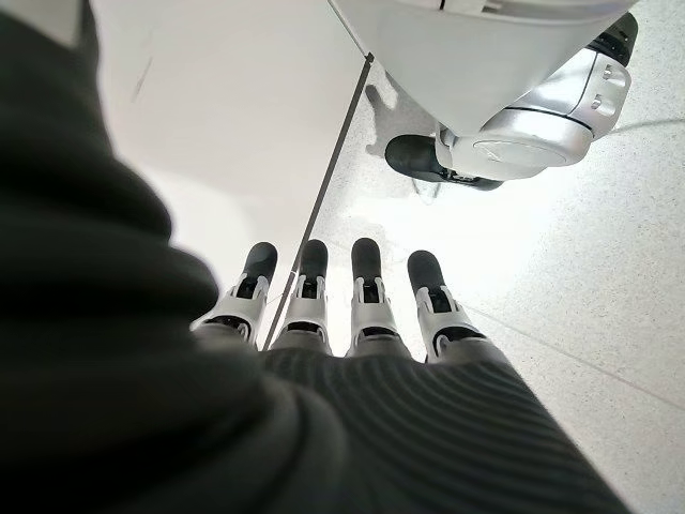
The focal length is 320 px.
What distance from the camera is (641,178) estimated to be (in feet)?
1.385

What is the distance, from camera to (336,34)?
349 millimetres

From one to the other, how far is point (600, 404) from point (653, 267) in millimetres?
219

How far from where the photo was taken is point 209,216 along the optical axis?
300mm

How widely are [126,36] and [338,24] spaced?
25.4 cm

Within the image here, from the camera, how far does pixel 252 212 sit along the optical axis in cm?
36.1

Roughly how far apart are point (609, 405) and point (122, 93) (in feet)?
2.325

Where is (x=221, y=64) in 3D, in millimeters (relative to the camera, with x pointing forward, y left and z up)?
(233, 69, 142)

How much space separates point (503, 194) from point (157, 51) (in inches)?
18.79

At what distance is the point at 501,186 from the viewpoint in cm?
47.9

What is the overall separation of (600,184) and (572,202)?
40 millimetres

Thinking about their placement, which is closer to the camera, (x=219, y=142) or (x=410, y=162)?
(x=219, y=142)

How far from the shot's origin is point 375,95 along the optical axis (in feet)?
1.659

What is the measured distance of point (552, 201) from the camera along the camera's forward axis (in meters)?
0.463

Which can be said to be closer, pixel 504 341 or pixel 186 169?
pixel 186 169

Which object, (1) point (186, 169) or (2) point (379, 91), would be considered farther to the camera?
(2) point (379, 91)

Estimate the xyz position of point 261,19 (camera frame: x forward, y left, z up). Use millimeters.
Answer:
(249, 42, 186)

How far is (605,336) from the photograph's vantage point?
1.534 feet

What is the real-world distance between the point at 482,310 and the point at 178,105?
51.0 centimetres

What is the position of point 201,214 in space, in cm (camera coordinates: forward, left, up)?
(28.8, 10.2, 4.0)

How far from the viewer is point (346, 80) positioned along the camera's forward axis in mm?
417
